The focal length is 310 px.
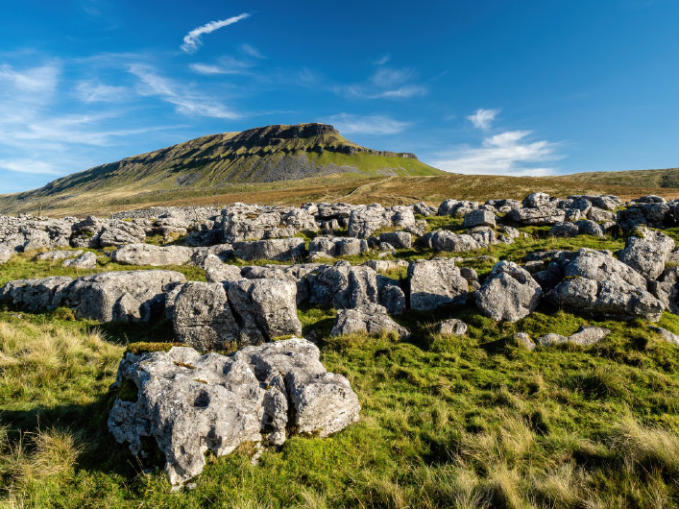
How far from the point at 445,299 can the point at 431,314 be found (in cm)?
129

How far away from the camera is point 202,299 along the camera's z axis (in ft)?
43.9

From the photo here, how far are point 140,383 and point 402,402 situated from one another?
21.7ft

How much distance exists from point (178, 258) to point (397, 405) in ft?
80.4

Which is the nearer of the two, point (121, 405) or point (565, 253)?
point (121, 405)

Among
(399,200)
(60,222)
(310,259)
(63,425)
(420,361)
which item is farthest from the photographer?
(399,200)

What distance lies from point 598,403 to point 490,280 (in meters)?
6.77

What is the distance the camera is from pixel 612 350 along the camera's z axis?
10.9 metres

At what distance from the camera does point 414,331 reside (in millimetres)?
13936

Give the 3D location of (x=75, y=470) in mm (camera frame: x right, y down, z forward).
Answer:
(-4919, 4045, 6085)

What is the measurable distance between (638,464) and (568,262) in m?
12.6

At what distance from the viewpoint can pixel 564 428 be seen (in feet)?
23.8

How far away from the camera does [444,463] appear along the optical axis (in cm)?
652

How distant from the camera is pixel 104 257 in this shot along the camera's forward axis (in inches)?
1054

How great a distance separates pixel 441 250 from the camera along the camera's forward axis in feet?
85.0

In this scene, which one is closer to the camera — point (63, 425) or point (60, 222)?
point (63, 425)

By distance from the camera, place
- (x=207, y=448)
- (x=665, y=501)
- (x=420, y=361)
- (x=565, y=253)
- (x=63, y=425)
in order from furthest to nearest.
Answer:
(x=565, y=253), (x=420, y=361), (x=63, y=425), (x=207, y=448), (x=665, y=501)

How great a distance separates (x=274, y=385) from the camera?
759 cm

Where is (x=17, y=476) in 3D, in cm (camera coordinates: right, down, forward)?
(-560, 390, 574)

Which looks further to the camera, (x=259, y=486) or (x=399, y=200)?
(x=399, y=200)

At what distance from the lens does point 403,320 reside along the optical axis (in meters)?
15.0

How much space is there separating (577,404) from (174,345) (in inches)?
448

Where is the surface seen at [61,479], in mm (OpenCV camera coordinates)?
(-4936, 4034, 5824)
